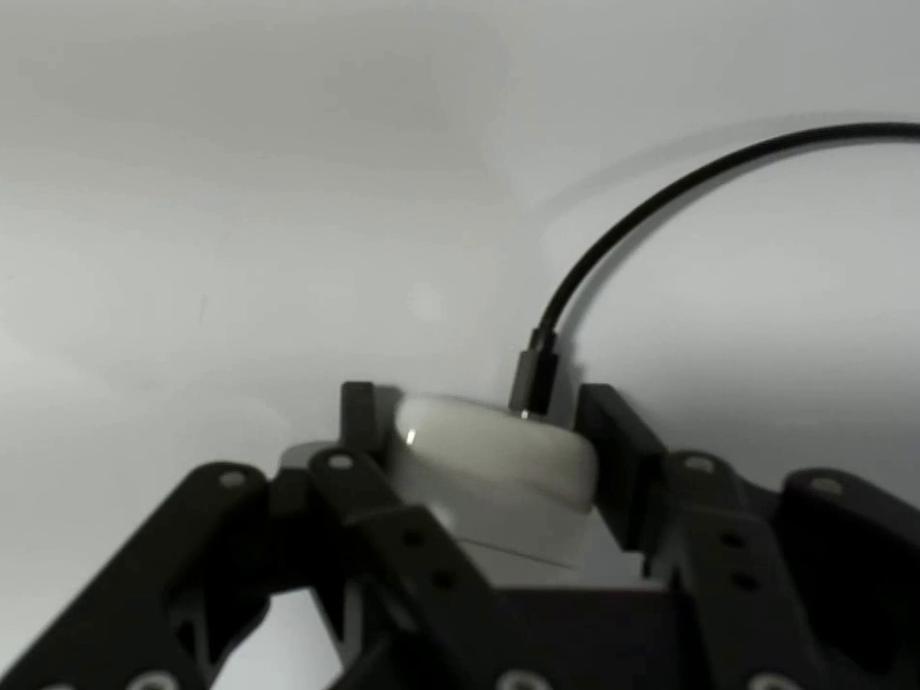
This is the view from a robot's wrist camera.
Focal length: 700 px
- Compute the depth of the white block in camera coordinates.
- 14.9 cm
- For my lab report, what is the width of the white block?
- 2.9 cm
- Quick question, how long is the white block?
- 4.4 cm
